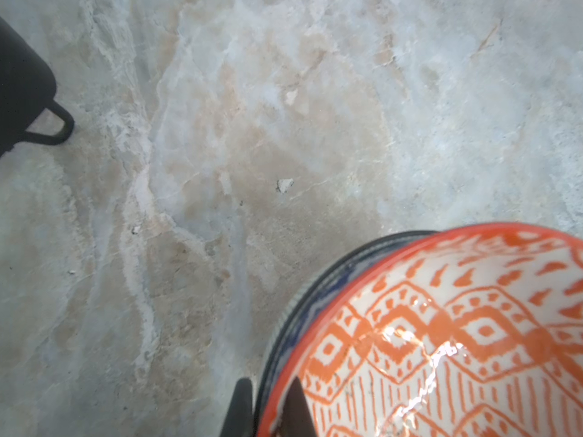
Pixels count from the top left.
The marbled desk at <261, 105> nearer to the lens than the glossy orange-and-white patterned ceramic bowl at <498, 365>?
No
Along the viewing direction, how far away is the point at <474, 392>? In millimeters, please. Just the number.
130
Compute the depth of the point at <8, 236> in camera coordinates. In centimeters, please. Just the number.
12.7
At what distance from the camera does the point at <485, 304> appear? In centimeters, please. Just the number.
13.0
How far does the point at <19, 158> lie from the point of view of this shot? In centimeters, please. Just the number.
12.9
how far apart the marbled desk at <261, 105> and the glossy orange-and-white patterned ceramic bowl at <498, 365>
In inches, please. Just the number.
5.8
